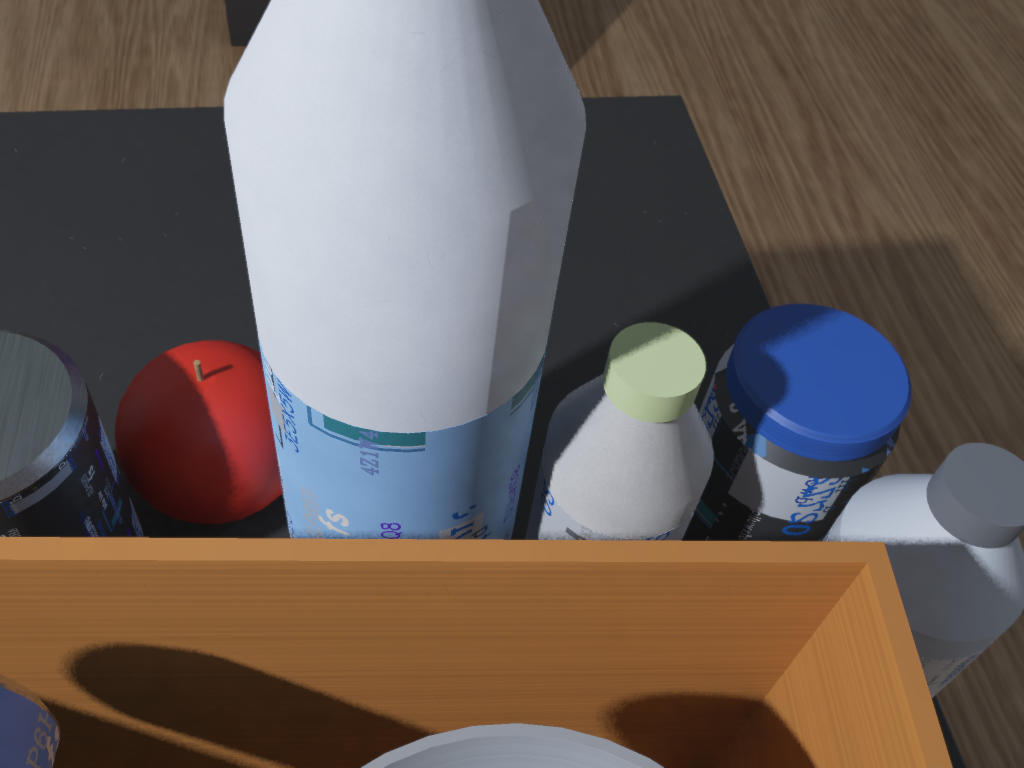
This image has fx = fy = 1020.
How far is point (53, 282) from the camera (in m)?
0.510
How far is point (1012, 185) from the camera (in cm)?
168.5
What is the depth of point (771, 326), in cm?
38.4
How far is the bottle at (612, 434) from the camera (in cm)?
34.4
